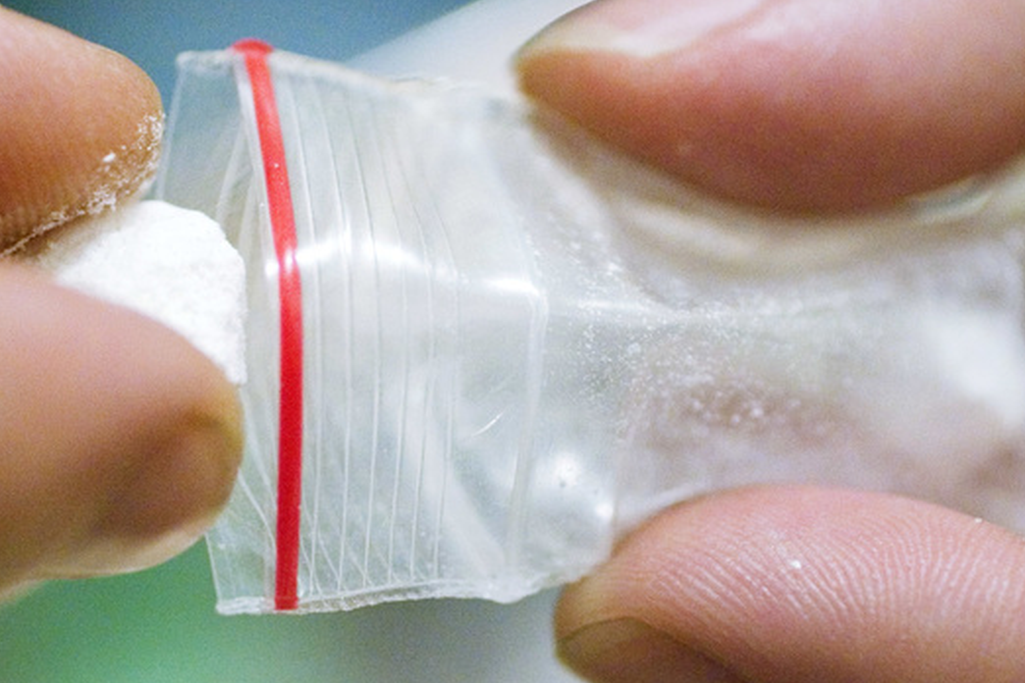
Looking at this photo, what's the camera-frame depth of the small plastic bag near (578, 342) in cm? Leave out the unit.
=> 12.5
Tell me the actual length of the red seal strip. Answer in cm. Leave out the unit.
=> 3.6
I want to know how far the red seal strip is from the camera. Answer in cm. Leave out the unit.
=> 11.3
